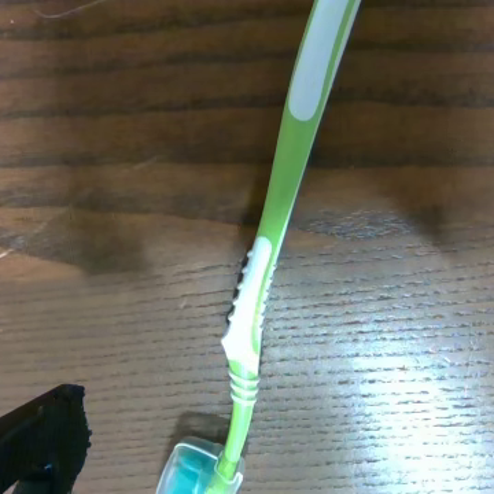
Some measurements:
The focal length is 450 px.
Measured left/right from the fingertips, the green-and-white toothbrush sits 1.2 centimetres left.
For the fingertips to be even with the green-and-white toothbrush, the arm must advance 2.7 centimetres.
